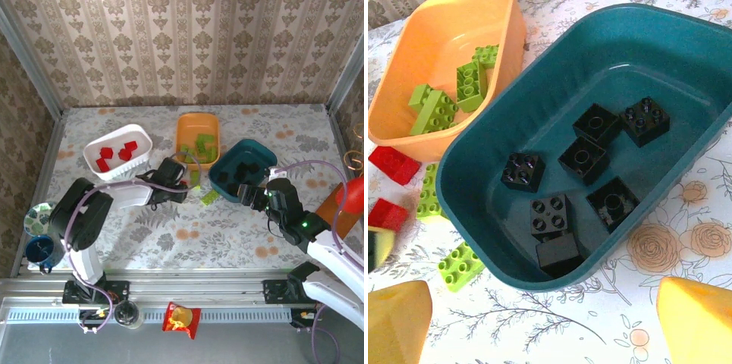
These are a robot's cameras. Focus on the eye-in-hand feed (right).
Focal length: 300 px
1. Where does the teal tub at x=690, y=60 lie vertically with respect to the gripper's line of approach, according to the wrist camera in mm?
Up by 59 mm.
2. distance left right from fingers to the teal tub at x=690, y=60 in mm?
Right by 130 mm.
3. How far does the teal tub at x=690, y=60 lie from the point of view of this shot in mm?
254 mm.
